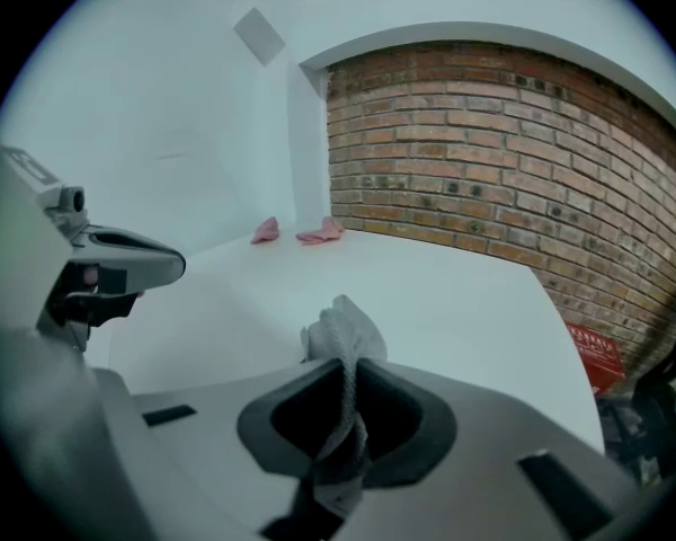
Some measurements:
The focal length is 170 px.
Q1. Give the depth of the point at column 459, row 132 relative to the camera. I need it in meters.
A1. 0.374 meters

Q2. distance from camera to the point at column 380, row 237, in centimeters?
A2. 44.0 centimeters

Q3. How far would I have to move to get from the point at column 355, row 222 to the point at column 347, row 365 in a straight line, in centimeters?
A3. 69.2 centimeters

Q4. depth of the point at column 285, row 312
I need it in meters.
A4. 0.194 meters

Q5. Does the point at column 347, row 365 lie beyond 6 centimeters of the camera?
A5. yes

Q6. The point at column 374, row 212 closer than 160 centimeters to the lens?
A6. yes

